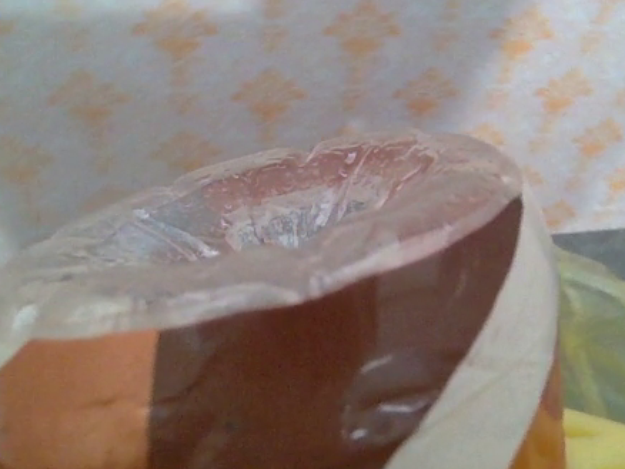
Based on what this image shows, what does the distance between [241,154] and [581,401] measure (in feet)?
1.127

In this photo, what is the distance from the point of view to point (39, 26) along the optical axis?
0.399 metres

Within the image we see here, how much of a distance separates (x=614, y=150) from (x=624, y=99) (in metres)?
0.076

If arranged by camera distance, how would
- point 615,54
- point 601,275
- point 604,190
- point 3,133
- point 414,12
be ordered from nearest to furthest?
point 601,275 → point 414,12 → point 3,133 → point 615,54 → point 604,190

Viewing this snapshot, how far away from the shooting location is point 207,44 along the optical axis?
0.429 m

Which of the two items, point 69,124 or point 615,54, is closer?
point 69,124

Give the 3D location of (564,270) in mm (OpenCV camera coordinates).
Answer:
(139, 20, 301)

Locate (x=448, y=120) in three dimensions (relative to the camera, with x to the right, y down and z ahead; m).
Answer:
(0.131, -0.110, 0.529)

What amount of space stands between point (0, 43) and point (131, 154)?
13.2cm

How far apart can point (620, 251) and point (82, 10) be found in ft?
2.156

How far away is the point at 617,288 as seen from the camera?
294 mm

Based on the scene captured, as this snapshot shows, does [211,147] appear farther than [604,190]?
No

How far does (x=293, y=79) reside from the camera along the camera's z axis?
465 millimetres

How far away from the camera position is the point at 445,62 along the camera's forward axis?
47.6 centimetres

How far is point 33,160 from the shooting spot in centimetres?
48.8

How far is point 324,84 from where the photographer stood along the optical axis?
0.474m

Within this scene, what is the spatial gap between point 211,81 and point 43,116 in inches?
5.36

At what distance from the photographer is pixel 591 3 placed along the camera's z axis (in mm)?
451

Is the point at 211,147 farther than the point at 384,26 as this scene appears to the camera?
Yes

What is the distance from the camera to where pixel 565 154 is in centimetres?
59.4

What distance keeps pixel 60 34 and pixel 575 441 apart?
0.432 metres

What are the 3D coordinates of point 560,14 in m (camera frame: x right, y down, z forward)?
(0.210, -0.186, 0.455)

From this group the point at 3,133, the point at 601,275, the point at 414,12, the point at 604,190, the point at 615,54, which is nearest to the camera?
the point at 601,275
